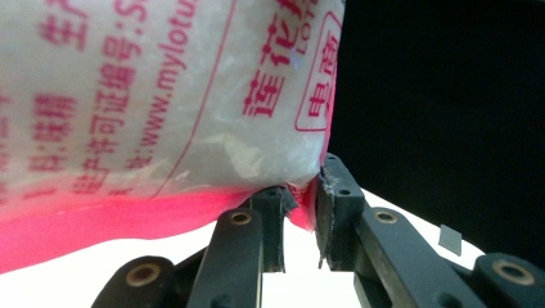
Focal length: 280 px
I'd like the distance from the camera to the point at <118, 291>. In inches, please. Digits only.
2.0
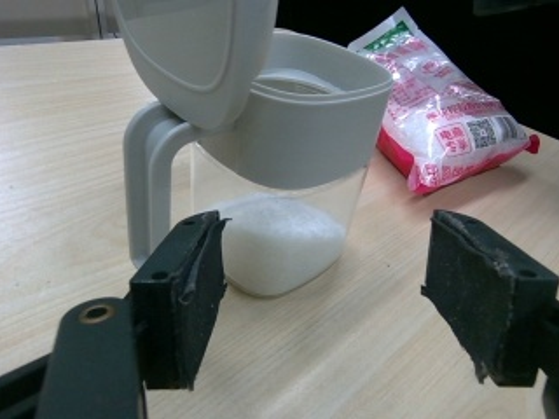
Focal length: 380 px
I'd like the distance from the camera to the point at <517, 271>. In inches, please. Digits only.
2.7
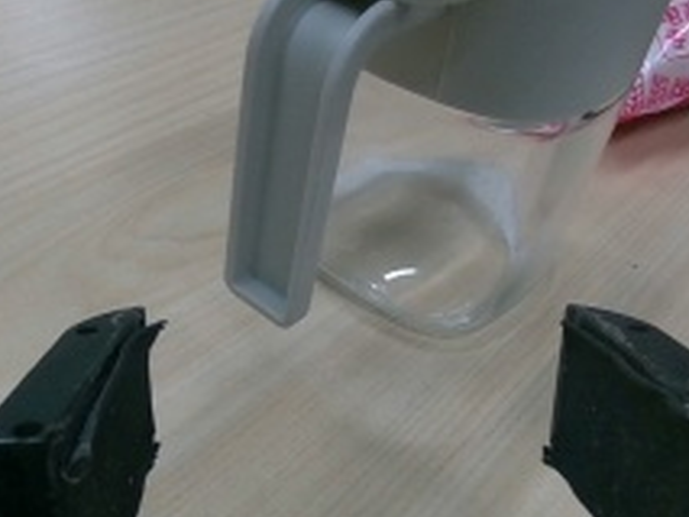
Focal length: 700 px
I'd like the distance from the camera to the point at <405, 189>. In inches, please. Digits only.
9.6
